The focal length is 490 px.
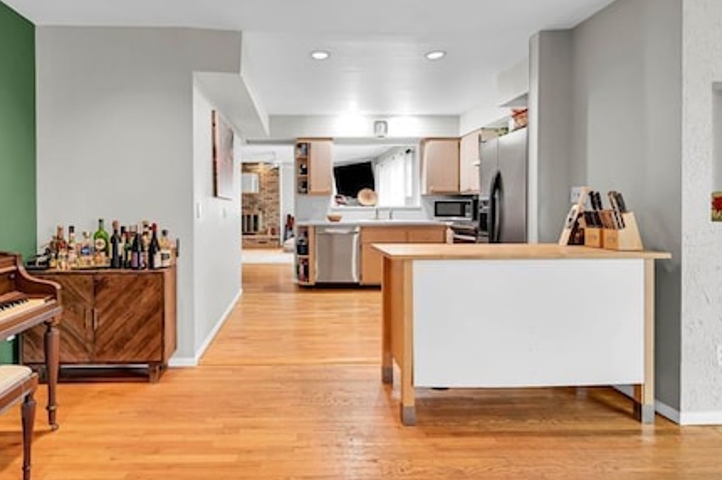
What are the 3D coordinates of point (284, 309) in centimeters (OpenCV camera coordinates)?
(-84, 74, 527)

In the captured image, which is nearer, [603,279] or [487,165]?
[603,279]

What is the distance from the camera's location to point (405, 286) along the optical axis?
2.52 m

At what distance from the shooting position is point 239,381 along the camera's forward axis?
3.10 metres

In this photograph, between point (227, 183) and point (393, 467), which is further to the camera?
point (227, 183)

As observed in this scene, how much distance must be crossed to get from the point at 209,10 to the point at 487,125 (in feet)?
12.7

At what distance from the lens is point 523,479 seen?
7.03 feet

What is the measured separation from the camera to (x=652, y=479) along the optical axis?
219 centimetres

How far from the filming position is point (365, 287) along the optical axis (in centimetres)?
672

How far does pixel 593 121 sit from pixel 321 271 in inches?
157

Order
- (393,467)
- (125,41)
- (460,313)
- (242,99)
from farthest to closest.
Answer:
(242,99)
(125,41)
(460,313)
(393,467)

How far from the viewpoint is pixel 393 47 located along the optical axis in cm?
374

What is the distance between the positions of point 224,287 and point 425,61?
2806mm

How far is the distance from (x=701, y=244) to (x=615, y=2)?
1493 mm

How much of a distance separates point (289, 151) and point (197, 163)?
264 inches

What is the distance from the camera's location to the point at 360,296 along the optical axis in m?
6.13

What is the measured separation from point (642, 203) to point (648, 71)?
28.3 inches

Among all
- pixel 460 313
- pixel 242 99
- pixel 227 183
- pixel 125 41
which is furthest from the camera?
pixel 227 183

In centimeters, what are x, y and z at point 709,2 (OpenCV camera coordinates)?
(171, -118, 257)

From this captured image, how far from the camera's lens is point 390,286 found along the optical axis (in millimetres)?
3132

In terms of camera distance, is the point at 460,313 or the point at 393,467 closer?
the point at 393,467

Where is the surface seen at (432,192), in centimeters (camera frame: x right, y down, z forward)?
(94, -67, 684)

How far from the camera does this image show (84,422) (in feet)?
8.10
